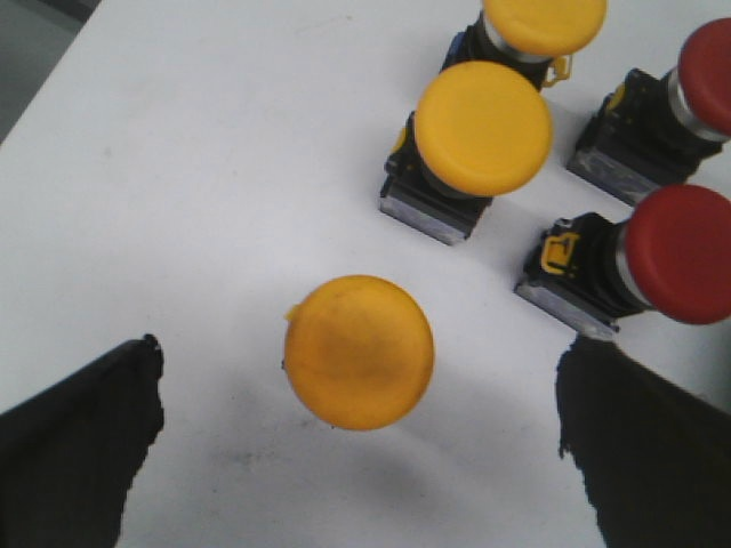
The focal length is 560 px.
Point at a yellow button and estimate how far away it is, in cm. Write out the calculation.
Pixel: (359, 347)
Edge pixels: (359, 275), (359, 429)
Span in the image = 429 - 275 = 154 px
Physical span ≈ 3.8 cm
Depth = focal length × physical span / span in the image = 560 × 3.8 / 154 = 13.8 cm
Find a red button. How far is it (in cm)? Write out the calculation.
Pixel: (679, 227)
Edge pixels: (677, 185), (677, 320)
Span in the image = 320 - 185 = 135 px
Physical span ≈ 3.7 cm
Depth = focal length × physical span / span in the image = 560 × 3.7 / 135 = 15.3 cm
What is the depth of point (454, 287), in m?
0.221
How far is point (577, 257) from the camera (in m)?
0.188
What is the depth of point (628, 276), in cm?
15.6
